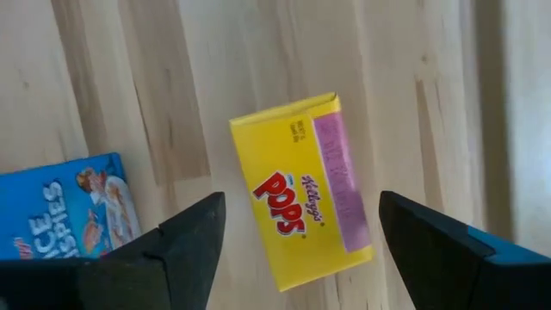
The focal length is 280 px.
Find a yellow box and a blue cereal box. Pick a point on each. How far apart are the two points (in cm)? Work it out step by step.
Yellow box: at (289, 137), depth ≈ 10.2 cm
Blue cereal box: at (67, 213), depth ≈ 14.2 cm
Gap in the image plane ≈ 11.9 cm
Depth gap = 14.2 - 10.2 = 4.0 cm
Straight-line distance = √(gap in the image plane² + depth gap²) = √(11.9² + 4.0²) = 12.6 cm
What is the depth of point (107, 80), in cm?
20.7
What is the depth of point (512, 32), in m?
0.23
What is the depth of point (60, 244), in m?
0.13
